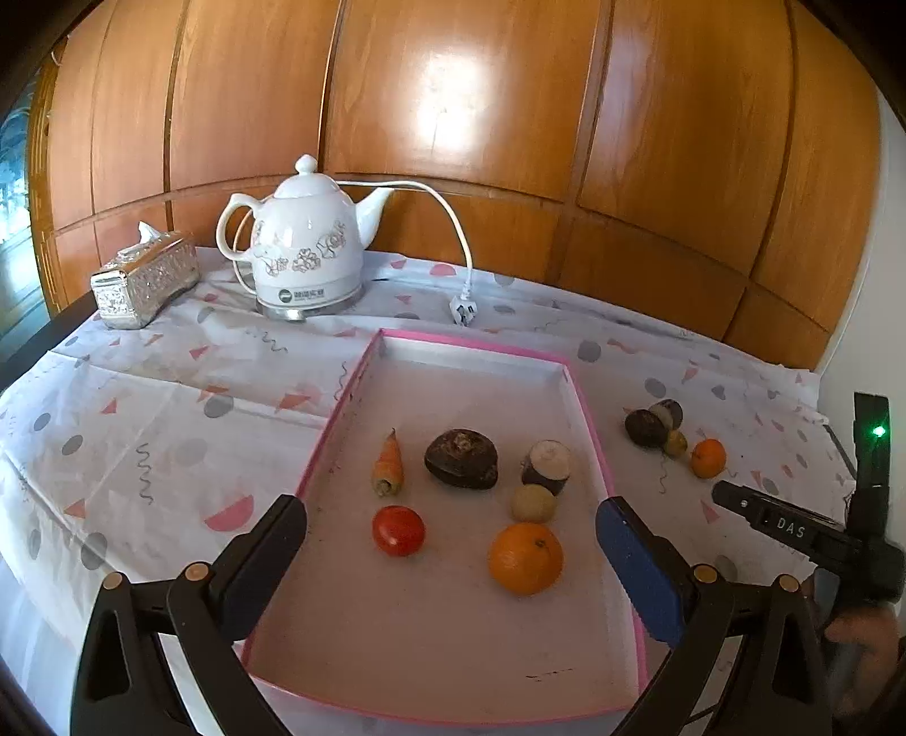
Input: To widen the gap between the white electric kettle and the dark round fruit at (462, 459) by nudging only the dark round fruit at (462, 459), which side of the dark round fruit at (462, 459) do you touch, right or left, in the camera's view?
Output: Left
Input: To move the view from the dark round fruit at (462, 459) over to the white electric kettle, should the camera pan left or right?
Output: Left
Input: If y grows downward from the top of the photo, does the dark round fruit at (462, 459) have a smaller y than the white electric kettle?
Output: No
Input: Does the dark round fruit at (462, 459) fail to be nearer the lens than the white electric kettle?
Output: No
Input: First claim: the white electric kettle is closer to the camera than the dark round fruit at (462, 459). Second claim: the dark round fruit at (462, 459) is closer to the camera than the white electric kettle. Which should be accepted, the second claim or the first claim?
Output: The second claim
